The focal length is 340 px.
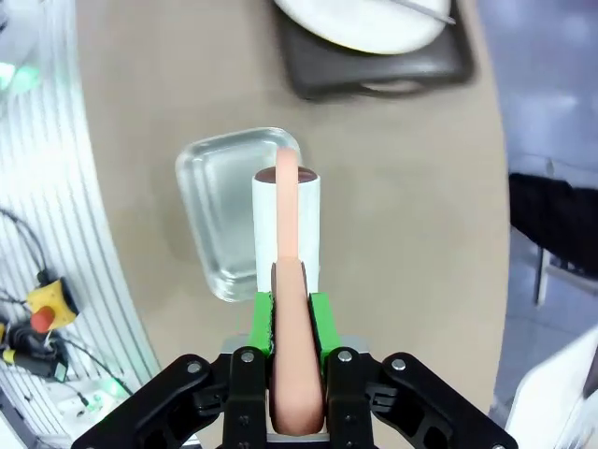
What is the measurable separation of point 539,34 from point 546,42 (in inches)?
2.62

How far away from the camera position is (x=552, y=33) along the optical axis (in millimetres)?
1369

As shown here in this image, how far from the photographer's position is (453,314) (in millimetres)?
516

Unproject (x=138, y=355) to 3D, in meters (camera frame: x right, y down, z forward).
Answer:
(-0.317, 0.247, 0.584)

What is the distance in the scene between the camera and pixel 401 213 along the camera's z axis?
0.46 metres

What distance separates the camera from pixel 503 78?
53.75 inches

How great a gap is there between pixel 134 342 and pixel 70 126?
0.41 meters

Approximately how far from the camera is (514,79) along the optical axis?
4.514 ft

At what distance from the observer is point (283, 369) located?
115 mm

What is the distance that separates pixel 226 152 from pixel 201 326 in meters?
0.23

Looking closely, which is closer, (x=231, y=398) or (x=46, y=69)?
(x=231, y=398)

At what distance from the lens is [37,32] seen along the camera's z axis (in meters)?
0.41

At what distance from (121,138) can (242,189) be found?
6.60 inches

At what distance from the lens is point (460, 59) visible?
1.346 feet

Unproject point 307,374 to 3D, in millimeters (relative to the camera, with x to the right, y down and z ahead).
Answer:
(3, 51, 112)

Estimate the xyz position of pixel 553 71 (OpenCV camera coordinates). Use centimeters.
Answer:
(146.9, -91.7, 141.4)

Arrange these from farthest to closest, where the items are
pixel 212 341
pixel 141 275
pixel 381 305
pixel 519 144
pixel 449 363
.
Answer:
pixel 519 144, pixel 449 363, pixel 381 305, pixel 212 341, pixel 141 275

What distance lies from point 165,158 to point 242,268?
0.17 meters

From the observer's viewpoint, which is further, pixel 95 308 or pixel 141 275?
pixel 95 308

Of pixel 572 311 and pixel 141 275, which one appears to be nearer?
pixel 141 275

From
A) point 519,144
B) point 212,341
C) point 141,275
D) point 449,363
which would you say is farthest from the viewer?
point 519,144

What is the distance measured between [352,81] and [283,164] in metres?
0.28

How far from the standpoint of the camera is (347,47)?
393mm
